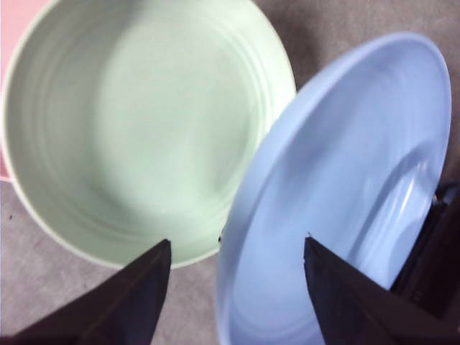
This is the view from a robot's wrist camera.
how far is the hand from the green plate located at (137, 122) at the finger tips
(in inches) 6 in
